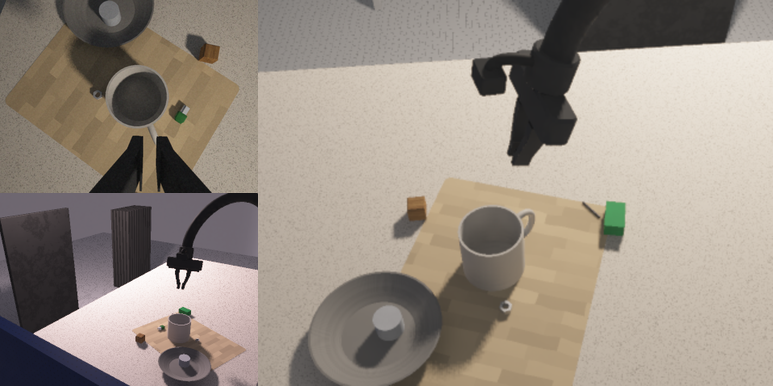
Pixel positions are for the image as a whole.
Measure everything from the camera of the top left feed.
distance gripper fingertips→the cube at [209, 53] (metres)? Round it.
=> 0.24 metres.
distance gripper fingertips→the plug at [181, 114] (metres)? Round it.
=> 0.19 metres.
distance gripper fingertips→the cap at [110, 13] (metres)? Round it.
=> 0.27 metres.
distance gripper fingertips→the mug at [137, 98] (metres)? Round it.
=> 0.19 metres.
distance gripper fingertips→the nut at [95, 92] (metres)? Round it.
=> 0.22 metres.
